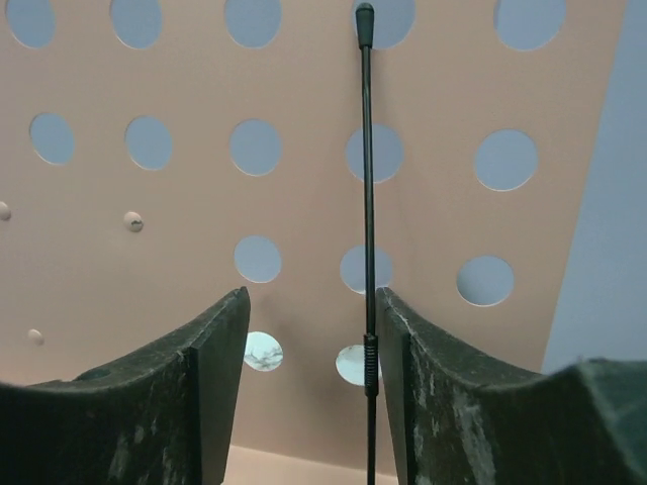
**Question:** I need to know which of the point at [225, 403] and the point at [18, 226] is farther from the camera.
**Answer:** the point at [18, 226]

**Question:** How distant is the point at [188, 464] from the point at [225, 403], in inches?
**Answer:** around 1.2 in

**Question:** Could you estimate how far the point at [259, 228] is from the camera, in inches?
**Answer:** around 6.0 in

